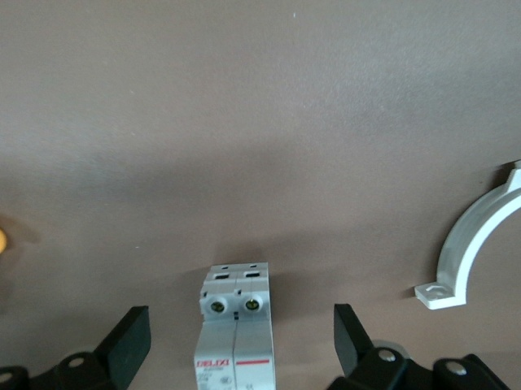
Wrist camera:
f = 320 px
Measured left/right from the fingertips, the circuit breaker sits 0.3 centimeters to the left.
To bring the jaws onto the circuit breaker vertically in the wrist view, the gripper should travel 0.8 centimeters down.
